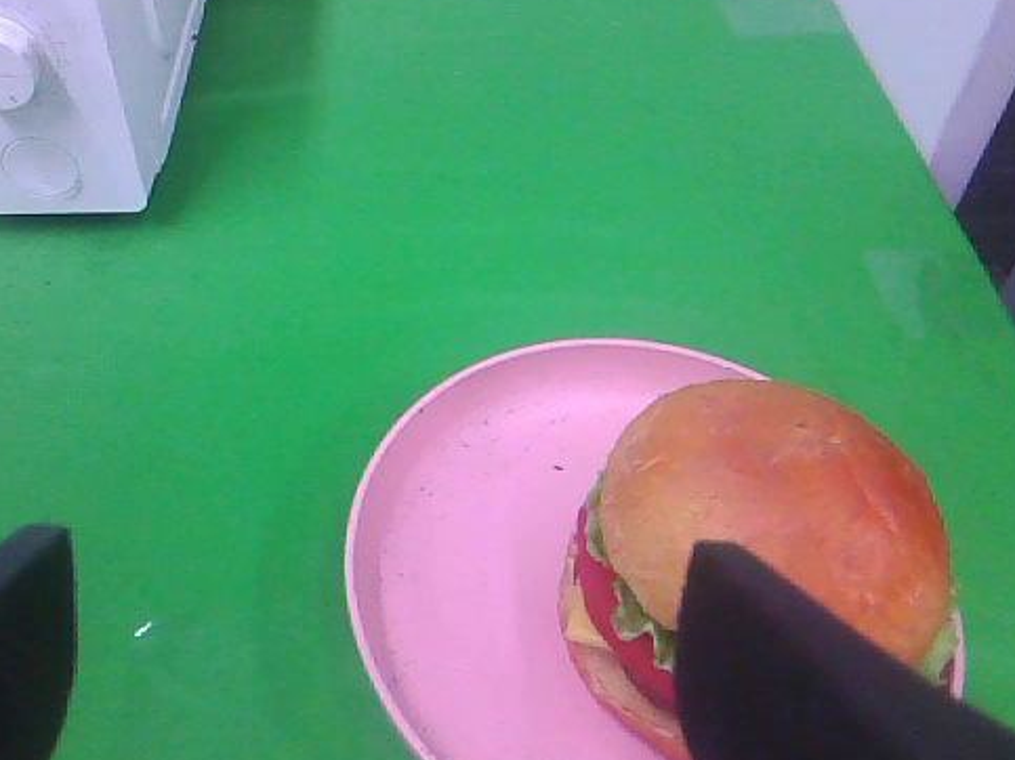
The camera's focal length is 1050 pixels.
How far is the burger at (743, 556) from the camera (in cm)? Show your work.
Real span ≈ 12.5 cm
Edge pixels: (561, 619), (929, 492)
Span in the image = √((929 - 561)² + (619 - 492)²) = 389 px
Distance = focal length · real span / span in the image = 1050 · 12.5 / 389 = 33.7 cm
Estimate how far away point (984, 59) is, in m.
0.51
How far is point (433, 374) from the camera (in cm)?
46.9
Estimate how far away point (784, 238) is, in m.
0.52
